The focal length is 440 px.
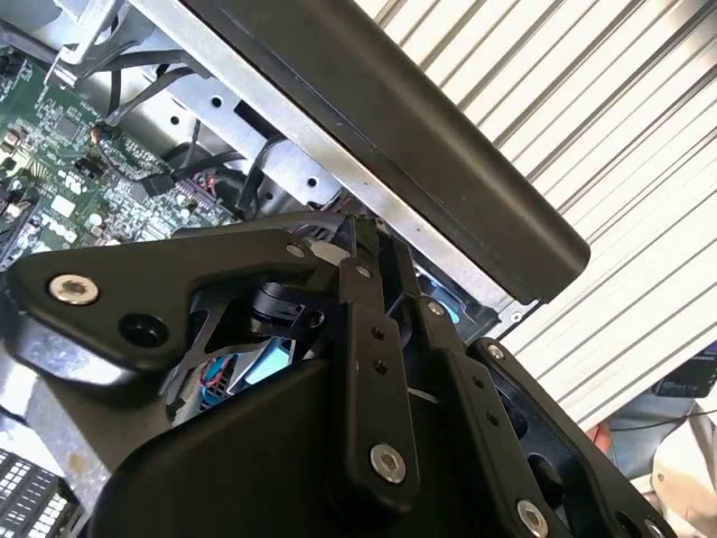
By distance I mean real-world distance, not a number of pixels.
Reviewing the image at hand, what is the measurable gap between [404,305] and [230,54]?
0.332 feet

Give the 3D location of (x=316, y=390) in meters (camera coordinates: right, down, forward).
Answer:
(-0.007, 0.022, 0.080)

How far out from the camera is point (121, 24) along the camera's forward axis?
0.571ft

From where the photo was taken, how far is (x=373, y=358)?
0.083 m

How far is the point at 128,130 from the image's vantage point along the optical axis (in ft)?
1.016

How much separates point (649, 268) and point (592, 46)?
7.51 inches

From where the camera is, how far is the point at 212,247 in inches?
3.73

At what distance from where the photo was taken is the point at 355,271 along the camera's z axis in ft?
0.388

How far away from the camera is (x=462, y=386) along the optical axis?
0.286ft

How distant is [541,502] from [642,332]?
1.344 ft

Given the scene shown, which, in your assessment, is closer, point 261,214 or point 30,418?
point 30,418

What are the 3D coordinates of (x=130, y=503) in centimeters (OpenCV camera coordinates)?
(-2.6, 2.7, 5.0)

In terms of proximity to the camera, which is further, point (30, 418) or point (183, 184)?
point (183, 184)

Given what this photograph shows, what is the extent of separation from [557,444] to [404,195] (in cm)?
10.3

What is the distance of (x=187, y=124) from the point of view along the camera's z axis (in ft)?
1.018

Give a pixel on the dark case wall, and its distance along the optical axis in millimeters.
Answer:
(448, 147), 163 millimeters

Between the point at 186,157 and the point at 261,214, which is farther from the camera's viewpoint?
the point at 261,214

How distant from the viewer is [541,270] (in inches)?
7.24
